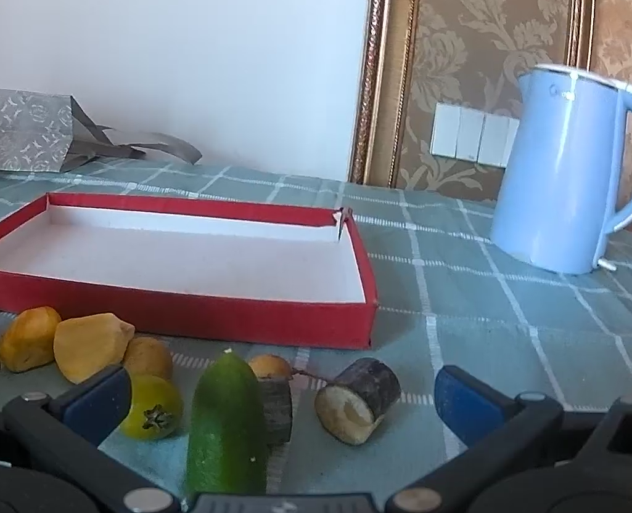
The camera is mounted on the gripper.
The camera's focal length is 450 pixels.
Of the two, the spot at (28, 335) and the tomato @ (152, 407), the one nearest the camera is the tomato @ (152, 407).
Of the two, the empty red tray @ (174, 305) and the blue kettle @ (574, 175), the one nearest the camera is the empty red tray.
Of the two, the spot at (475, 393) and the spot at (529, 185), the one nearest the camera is the spot at (475, 393).
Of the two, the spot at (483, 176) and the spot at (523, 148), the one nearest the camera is the spot at (523, 148).
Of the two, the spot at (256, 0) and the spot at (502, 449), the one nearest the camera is the spot at (502, 449).
